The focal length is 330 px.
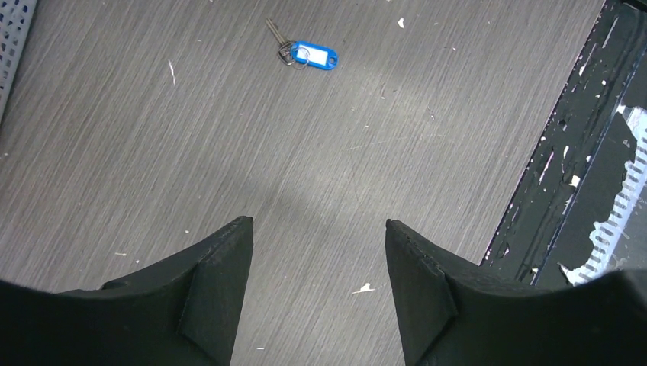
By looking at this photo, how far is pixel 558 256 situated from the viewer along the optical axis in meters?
0.35

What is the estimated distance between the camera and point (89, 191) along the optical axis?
1.048 feet

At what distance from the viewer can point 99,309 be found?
0.05 m

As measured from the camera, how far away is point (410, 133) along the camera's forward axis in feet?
1.13

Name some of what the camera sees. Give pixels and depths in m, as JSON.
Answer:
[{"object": "blue key", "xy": [313, 56], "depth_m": 0.333}]

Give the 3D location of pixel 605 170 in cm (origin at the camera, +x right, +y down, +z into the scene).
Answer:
(30.7, -1.6, 35.4)

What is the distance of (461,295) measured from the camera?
6.8 centimetres

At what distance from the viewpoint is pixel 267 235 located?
0.33 m

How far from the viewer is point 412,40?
1.134 feet

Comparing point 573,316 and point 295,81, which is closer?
point 573,316

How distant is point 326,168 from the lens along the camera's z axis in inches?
13.25

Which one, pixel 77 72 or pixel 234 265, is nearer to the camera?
pixel 234 265

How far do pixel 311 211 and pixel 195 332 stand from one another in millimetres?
252

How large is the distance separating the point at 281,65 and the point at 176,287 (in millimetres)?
300

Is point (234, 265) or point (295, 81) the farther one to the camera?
point (295, 81)

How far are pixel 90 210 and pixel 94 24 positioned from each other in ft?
0.60

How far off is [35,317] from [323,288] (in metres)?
0.31

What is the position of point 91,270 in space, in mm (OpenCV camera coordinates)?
(-226, 83, 318)
